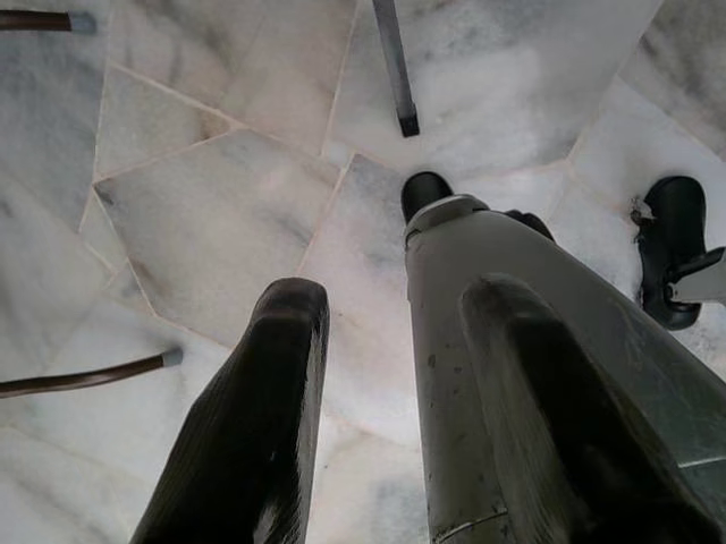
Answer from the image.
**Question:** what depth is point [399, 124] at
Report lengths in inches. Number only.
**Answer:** 22.9

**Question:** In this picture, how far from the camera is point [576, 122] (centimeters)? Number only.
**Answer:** 56.4

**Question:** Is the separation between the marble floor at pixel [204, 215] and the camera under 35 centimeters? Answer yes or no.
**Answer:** No.

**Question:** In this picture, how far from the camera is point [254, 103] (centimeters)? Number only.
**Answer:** 59.7

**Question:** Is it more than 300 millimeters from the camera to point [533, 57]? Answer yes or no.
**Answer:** Yes.

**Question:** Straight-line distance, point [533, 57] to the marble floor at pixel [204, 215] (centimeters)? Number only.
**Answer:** 47.5

